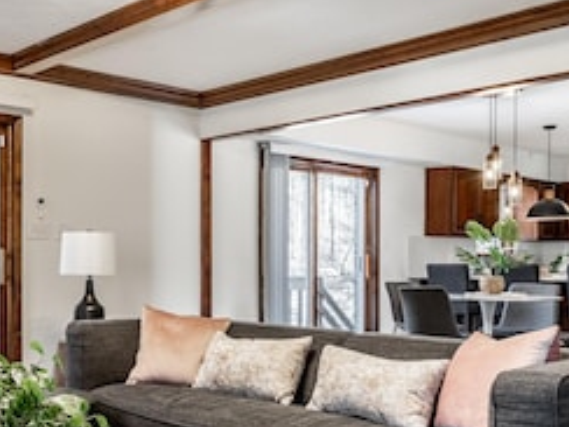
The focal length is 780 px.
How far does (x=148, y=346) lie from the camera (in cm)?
388

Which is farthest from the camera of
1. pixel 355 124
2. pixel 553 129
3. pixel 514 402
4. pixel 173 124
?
pixel 553 129

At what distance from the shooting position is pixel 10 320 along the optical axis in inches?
200

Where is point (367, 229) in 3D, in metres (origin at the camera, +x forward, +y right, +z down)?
(8.76, 0.84, 0.20)

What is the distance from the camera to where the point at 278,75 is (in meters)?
6.00

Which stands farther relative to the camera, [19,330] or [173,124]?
[173,124]

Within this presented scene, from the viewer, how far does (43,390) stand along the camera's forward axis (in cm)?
211

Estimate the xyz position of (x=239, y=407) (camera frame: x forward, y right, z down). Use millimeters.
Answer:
(3218, -191, 810)

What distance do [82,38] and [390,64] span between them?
6.57 ft

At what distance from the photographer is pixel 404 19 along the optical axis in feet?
15.9

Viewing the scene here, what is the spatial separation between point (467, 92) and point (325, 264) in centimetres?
341

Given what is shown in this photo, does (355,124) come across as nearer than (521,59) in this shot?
No

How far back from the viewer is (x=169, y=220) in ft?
20.5

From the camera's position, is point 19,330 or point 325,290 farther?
point 325,290

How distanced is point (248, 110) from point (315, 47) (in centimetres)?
111

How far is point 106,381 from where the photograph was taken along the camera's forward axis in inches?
154

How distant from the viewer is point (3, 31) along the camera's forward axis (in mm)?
4613

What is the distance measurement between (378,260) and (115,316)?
373 centimetres

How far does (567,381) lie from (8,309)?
3858 mm

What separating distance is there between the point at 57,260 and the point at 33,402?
11.3 ft

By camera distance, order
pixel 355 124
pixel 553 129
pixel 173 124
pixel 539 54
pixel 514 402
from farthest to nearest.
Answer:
pixel 553 129 → pixel 355 124 → pixel 173 124 → pixel 539 54 → pixel 514 402

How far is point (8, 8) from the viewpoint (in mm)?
4216

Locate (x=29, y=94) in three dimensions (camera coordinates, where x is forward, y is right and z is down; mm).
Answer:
(5288, -1771, -834)
